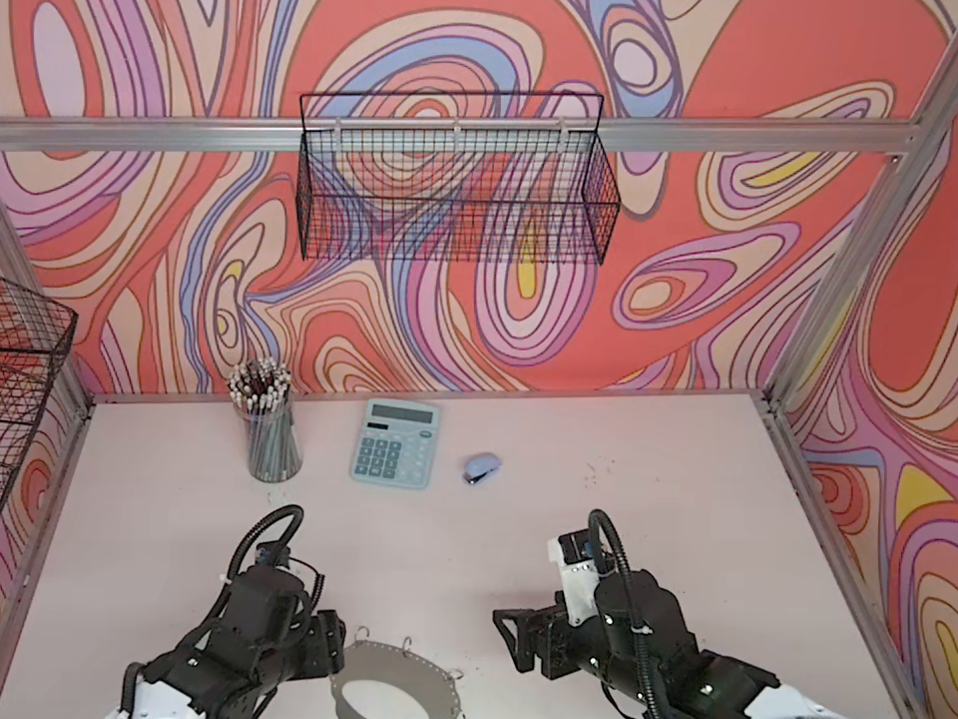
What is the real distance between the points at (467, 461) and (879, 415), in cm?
58.2
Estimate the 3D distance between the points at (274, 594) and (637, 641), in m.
0.316
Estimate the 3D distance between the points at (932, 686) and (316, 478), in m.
0.875
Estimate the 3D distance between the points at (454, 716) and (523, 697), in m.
0.090
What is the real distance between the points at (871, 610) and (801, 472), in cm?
25.4
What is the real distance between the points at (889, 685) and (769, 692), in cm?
49.3
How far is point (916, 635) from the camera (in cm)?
96.5
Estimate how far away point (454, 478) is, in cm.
113.2
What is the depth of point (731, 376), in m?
1.284
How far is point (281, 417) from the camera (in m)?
1.037
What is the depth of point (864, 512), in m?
1.067
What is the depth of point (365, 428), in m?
1.172
